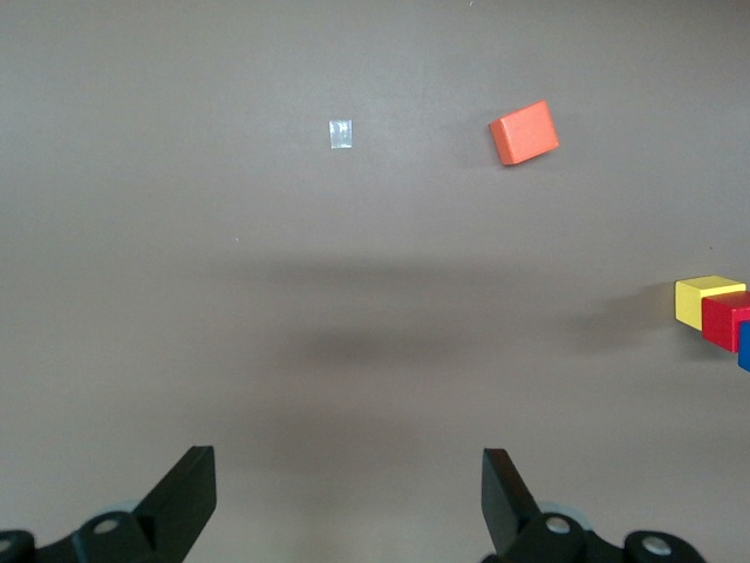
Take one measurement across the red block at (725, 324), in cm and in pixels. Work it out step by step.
Physical span ≈ 5.9 cm
Edges: (725, 293), (725, 348)
Span in the image = 348 − 293 = 55 px
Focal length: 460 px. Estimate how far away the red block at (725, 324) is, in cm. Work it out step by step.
Distance from the camera = focal length × physical span ÷ span in the image = 460 × 5.9 ÷ 55 = 49.3 cm
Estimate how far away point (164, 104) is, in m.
0.50
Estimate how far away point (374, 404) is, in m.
0.58
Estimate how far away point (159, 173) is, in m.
0.52
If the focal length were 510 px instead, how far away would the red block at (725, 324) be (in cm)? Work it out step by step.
Distance from the camera = focal length × physical span ÷ span in the image = 510 × 5.9 ÷ 55 = 54.7 cm
